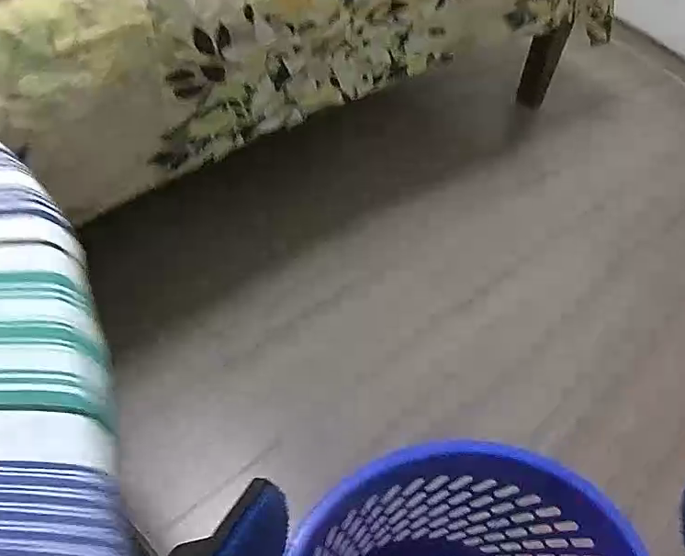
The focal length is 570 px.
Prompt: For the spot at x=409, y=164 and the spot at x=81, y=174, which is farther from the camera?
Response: spot at x=409, y=164

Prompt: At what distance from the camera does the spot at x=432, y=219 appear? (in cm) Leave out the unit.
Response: 87.1

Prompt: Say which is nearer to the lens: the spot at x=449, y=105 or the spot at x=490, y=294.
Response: spot at x=490, y=294

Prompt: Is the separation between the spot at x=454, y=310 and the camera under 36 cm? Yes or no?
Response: no

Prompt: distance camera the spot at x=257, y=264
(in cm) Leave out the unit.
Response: 78.3

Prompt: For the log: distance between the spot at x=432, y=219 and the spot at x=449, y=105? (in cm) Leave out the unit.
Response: 35.9

